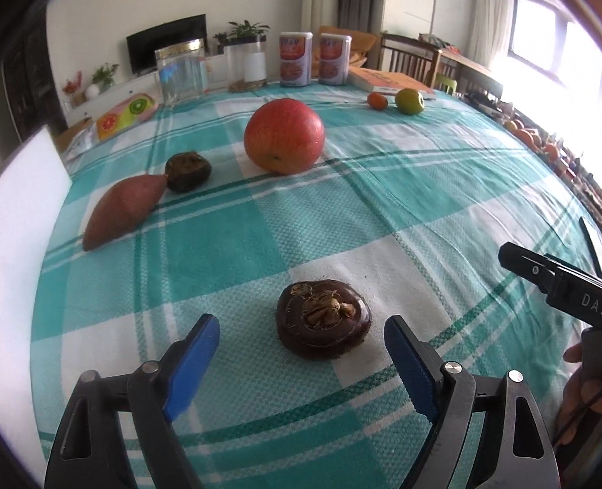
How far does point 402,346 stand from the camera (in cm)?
8.7

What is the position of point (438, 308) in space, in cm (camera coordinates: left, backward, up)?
(-8.3, -12.7, -3.8)

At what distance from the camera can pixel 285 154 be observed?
0.572 feet

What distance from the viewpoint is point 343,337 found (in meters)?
0.100

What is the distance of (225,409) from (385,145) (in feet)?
0.923

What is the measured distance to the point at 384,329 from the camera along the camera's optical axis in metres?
0.109

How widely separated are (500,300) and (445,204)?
0.100 meters

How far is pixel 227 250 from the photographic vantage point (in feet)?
0.495

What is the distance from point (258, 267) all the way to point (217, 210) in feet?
0.204

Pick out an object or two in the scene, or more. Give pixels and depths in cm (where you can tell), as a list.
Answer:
- tangerine (377, 100): 32.4 cm
- sweet potato (122, 214): 14.4 cm
- red apple (284, 135): 16.5 cm
- dark brown water chestnut (323, 319)

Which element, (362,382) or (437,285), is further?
(437,285)

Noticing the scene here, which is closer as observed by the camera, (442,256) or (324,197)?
(442,256)

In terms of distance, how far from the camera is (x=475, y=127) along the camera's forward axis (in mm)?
369

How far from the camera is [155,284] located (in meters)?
0.132

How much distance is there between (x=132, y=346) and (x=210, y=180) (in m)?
0.150

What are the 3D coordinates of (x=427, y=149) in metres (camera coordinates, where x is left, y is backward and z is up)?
(-0.159, -0.259, 0.121)

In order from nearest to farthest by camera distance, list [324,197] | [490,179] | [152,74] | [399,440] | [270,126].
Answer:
[399,440] < [270,126] < [324,197] < [490,179] < [152,74]

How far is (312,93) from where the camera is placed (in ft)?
1.234
